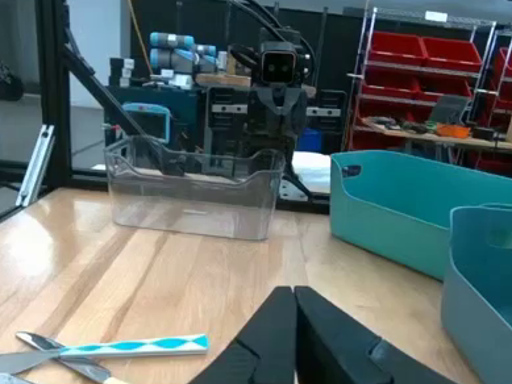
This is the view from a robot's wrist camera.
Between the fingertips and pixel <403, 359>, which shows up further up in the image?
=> The fingertips.
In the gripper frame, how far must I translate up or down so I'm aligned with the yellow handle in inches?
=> Down 6.3 inches.
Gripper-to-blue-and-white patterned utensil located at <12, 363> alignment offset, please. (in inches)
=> Left 7.5 inches; down 6.1 inches.
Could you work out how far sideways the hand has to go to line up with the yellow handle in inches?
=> Left 4.5 inches.
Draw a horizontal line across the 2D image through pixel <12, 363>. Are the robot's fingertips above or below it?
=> Above.
